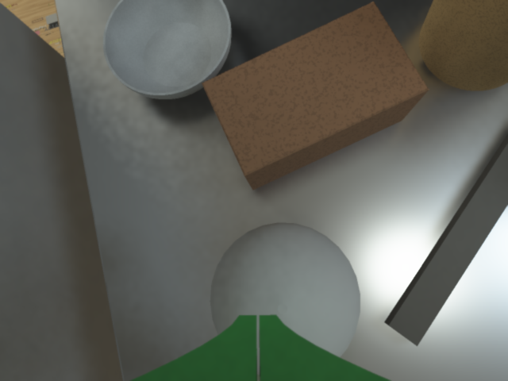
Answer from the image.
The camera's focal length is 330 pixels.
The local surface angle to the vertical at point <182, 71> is 90 degrees.
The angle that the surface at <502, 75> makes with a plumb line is 5 degrees.
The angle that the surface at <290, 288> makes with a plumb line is 80 degrees.
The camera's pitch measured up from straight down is 12 degrees.
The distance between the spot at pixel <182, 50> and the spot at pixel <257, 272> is 0.168m.
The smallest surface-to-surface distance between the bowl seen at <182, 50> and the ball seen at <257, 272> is 0.094m.
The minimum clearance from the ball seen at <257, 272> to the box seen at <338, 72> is 0.027m.
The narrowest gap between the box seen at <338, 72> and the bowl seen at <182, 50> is 0.011m.
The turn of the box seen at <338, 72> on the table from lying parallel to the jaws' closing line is 24 degrees.
